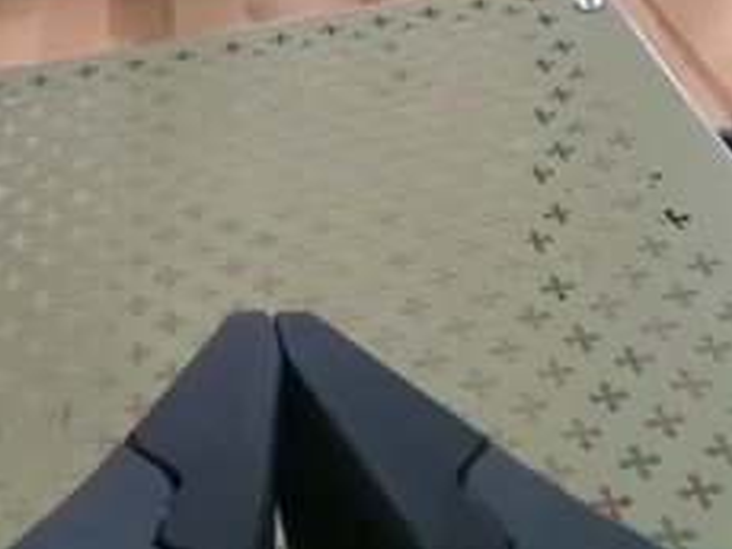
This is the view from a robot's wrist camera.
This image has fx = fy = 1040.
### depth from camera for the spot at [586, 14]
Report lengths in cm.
Roughly 34 cm.

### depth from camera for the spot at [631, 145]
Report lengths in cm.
Roughly 29 cm.

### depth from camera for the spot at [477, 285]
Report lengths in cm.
Roughly 25 cm.

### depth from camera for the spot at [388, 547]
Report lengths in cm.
Roughly 7 cm.

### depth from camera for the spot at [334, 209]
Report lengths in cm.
Roughly 28 cm.

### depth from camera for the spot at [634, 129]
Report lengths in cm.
Roughly 29 cm.

